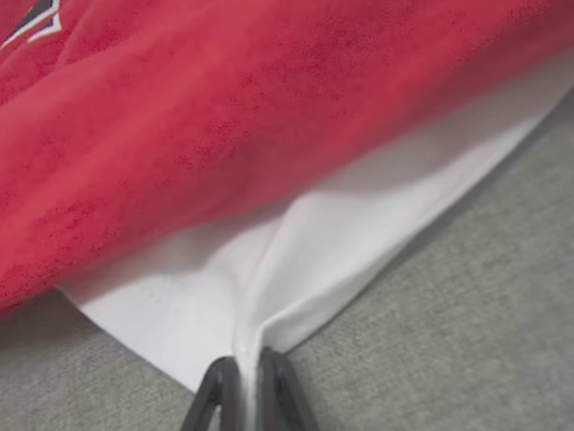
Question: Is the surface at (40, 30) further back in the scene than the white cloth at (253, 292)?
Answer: yes

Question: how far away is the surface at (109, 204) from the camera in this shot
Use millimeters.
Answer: ~104 mm

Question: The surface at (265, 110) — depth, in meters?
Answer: ~0.099 m

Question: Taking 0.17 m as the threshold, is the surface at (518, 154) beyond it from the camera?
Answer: no

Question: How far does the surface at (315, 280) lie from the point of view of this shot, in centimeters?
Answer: ~9.8 cm

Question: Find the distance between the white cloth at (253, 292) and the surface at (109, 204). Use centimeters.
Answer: ~3.4 cm

